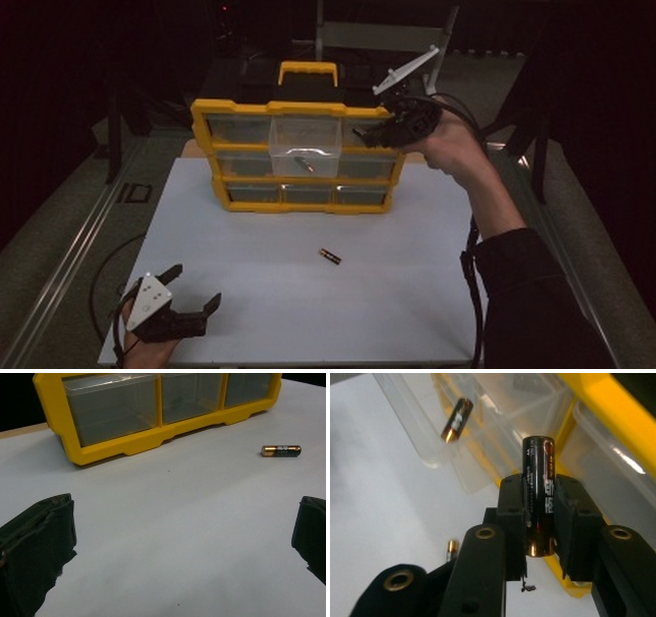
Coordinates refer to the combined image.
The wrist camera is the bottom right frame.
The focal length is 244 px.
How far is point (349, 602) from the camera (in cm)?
34.0
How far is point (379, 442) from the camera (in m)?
0.436
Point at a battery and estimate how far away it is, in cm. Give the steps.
Pixel: (539, 494)
Edge pixels: (539, 436), (539, 556)
Size in the image = 556 − 436 = 120 px
True size ≈ 5.0 cm
Depth = focal length × true size / size in the image = 244 × 5.0 / 120 = 10.2 cm
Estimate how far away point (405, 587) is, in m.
0.055
